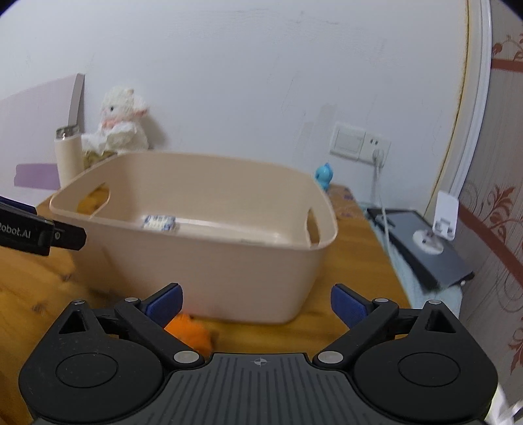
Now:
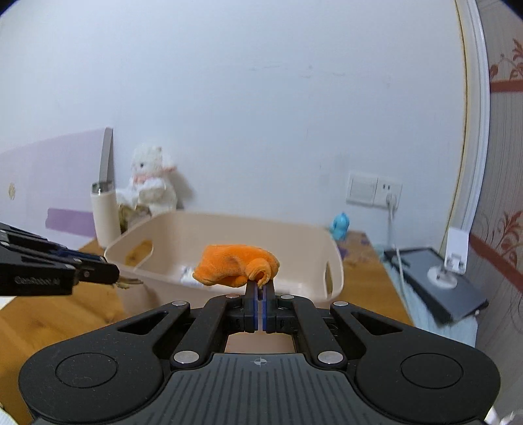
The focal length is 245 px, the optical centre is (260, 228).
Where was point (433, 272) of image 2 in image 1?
[419, 235]
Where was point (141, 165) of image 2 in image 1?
[111, 109]
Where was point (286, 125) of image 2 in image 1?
[271, 68]
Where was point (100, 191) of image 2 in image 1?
[65, 136]
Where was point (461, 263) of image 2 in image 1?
[450, 229]
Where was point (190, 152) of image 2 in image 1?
[165, 95]
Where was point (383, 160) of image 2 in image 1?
[373, 114]
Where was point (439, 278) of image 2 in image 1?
[425, 242]
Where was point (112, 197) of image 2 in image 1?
[77, 142]
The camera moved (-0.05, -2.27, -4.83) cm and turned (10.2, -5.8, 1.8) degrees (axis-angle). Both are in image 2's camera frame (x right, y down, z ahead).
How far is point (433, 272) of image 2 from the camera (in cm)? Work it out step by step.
Same point in image 1: (419, 235)
Lens distortion: too large to triangulate
Depth ≈ 54.1 cm
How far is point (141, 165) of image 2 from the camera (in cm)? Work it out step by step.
Same point in image 1: (111, 109)
Lens distortion: too large to triangulate
Depth ≈ 60.4 cm
